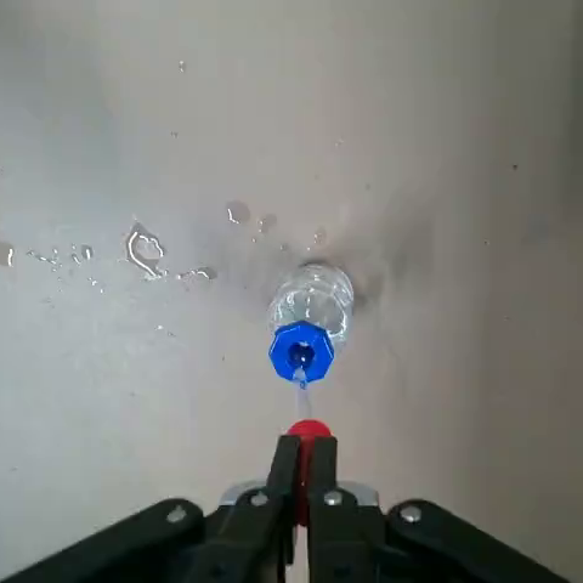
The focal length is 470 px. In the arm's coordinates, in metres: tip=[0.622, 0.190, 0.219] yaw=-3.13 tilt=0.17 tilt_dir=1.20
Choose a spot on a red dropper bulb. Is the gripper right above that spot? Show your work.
Red dropper bulb: pixel (306, 430)
Going straight down, the gripper lands at: (336, 322)
Gap right in the image ≈ -0.001 m
Gap up in the image ≈ 0.009 m (measured parallel to the ground, though from here the point appears below the landing spot)
Image right, in the arm's axes = (cos(yaw), sin(yaw)) = (cos(-3.13), sin(-3.13)) = (-1.000, -0.012)
Image up, in the arm's axes = (-sin(yaw), cos(yaw)) = (0.012, -1.000)
Move = gap right × image right + gap up × image up = -0.001 × (-1.000, -0.012) + 0.009 × (0.012, -1.000) = (0.001, -0.009) m
New position = tip + move = (0.622, 0.190) + (0.001, -0.009) = (0.623, 0.181) m
Length of the move = √(0.001² + (-0.009)²) = 0.009 m
Lined up (within 0.02 m)? 0.009 < 0.02, so yes
